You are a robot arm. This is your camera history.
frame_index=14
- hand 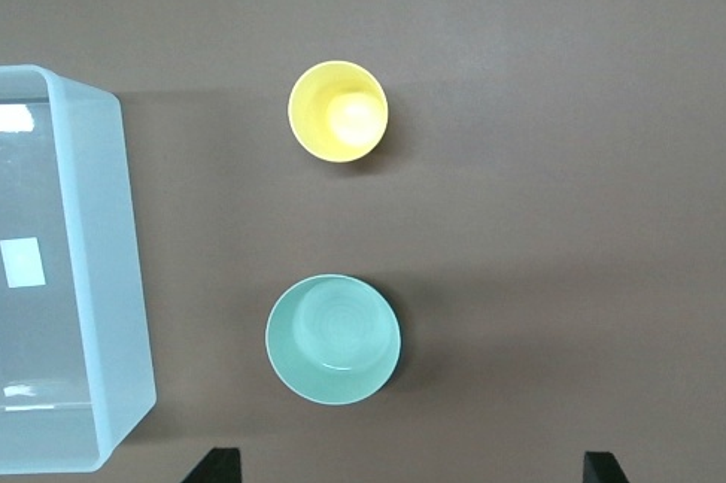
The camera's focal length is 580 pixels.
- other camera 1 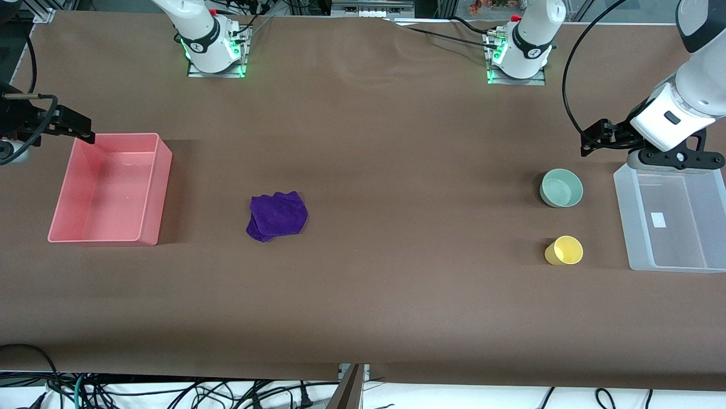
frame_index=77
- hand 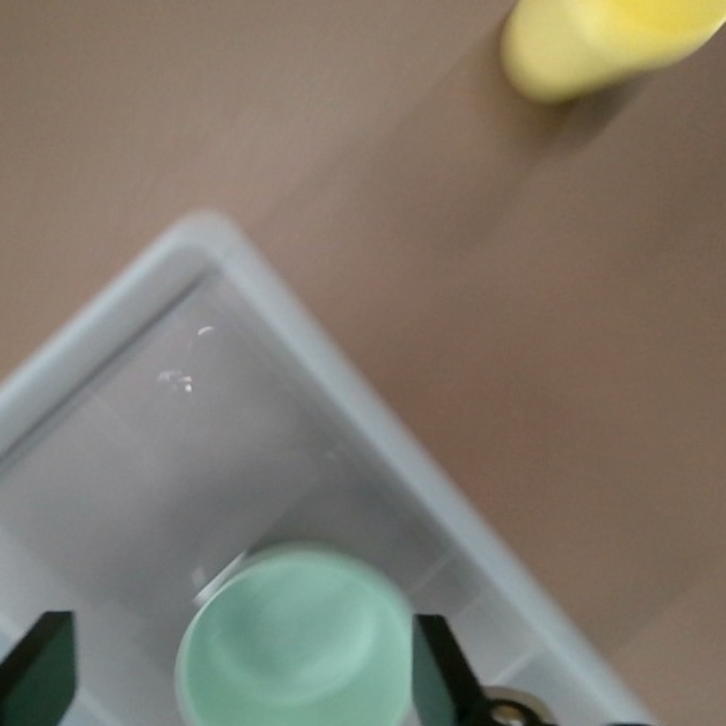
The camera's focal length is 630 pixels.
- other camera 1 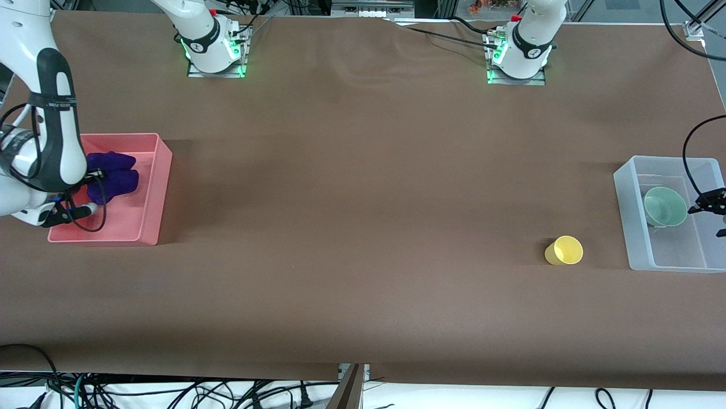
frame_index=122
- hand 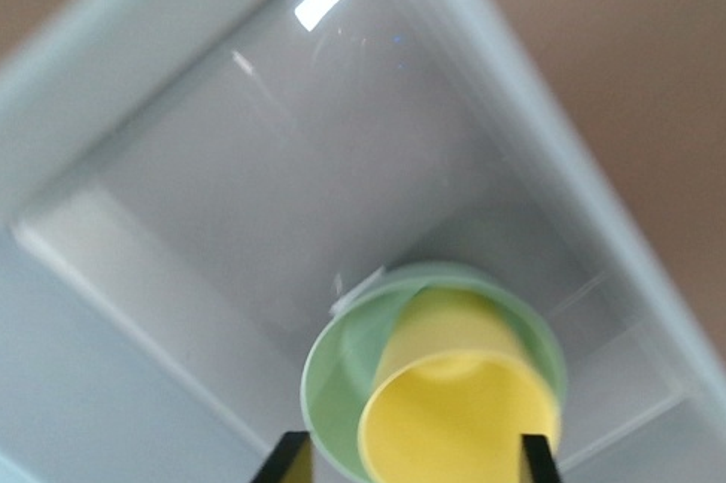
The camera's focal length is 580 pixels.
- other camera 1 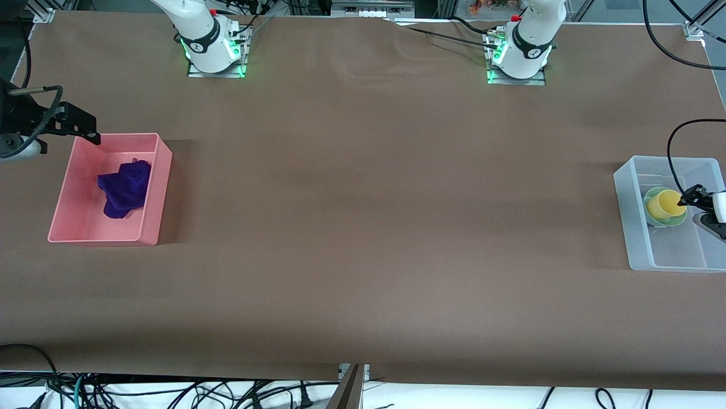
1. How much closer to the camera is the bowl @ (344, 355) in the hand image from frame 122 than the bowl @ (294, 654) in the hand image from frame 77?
5.4 centimeters.
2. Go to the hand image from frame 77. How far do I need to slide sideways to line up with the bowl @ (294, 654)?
Right 1.6 centimeters.
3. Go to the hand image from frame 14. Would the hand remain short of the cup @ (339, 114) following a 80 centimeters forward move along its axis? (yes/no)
No.
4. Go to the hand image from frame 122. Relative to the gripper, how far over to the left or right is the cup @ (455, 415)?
Right 1.2 centimeters.
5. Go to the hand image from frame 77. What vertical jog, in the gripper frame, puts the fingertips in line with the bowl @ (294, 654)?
Down 10.6 centimeters.
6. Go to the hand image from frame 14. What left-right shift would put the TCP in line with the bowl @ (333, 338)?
Left 10.6 centimeters.
